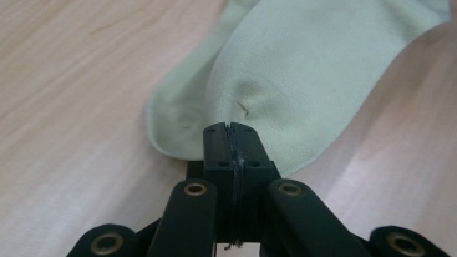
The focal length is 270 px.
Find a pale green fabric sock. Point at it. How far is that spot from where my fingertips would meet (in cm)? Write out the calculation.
Where the fingertips would meet: pixel (224, 155), depth ~ 11.4 cm
Pale green fabric sock: pixel (314, 44), depth ~ 13.7 cm
Forward = object depth - fingertip depth = 13.7 - 11.4 = 2.3 cm
Right of the fingertips ~ 4.8 cm
Down from the fingertips ~ -5.5 cm
Total distance = sqrt(forward**2 + right**2 + down**2) = sqrt(2.3**2 + 4.8**2 + (-5.5)**2) = 7.7 cm
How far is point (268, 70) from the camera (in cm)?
12.3
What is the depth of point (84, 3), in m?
0.236
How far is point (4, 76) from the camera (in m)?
0.206
